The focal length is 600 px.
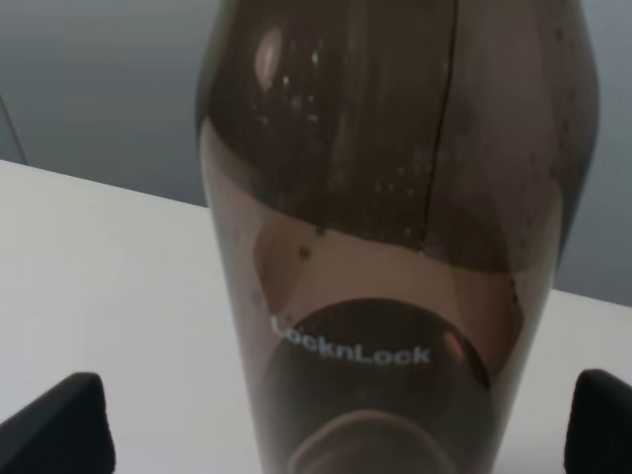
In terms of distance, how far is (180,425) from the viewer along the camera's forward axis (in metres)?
0.259

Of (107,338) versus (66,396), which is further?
(107,338)

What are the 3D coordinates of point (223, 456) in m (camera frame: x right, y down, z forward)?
(-0.038, 0.088, 0.246)

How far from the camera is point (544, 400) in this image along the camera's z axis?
0.890 ft

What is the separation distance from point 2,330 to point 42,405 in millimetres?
231

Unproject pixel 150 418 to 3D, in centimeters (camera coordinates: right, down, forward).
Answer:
(-7.2, 7.8, 26.2)

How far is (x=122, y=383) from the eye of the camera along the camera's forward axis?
276 mm

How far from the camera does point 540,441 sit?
255mm

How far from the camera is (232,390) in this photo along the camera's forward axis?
271mm

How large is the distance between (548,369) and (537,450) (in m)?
0.046

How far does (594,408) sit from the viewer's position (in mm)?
107

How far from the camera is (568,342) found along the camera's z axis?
0.298m

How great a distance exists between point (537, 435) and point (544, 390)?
0.083 ft

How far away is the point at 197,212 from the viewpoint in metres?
0.381

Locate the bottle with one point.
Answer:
[395, 248]

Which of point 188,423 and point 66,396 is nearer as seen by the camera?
point 66,396
